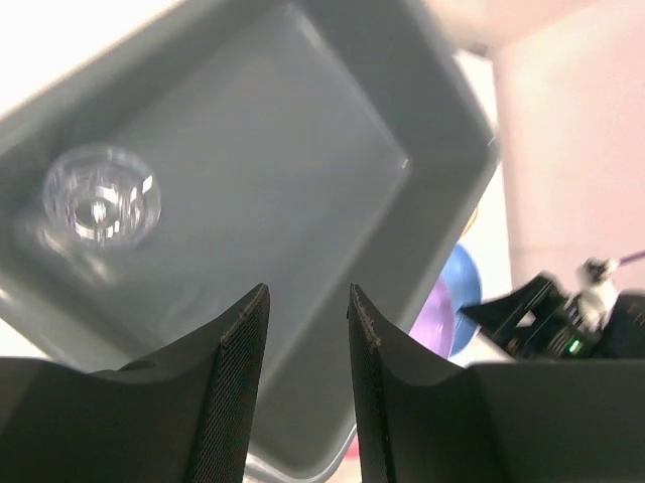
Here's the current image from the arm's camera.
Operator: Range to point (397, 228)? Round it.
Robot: 21 inches.
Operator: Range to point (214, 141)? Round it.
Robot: 18 inches.
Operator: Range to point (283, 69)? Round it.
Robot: 20 inches.
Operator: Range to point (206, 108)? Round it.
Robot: 17 inches.
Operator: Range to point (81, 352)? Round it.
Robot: 10 inches.
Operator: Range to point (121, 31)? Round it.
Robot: 16 inches.
